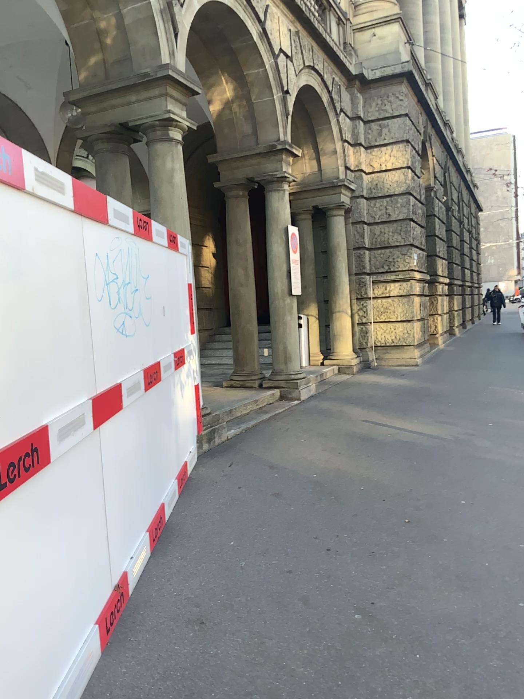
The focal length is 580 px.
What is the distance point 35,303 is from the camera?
2.10 meters

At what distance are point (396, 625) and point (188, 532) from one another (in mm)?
1614

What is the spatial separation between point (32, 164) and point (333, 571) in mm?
2558

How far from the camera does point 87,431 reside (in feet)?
8.46

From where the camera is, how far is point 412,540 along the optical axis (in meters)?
3.59

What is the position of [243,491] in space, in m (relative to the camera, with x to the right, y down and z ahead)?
(-0.14, 1.20, 4.63)

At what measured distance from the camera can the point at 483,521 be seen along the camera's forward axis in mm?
3834

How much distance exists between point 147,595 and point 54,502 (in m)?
1.16

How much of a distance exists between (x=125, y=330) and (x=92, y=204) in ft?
2.55

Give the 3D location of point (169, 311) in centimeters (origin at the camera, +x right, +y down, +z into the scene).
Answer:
(-69, -23, 439)

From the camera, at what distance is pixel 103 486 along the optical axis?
2793 mm

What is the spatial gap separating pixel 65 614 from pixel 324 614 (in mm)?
1247

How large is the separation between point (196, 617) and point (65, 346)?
1.49 metres

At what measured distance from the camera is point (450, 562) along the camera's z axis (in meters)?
3.29

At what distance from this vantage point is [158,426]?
159 inches

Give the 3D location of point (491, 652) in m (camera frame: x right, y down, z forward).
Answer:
(0.99, 1.33, 2.49)

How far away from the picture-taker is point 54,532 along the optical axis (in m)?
2.17

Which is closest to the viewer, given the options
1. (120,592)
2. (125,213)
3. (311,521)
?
(120,592)

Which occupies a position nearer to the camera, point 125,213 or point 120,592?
point 120,592

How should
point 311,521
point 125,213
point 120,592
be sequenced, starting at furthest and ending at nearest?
point 311,521, point 125,213, point 120,592

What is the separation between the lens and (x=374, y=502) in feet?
13.9

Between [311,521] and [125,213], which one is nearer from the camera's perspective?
[125,213]
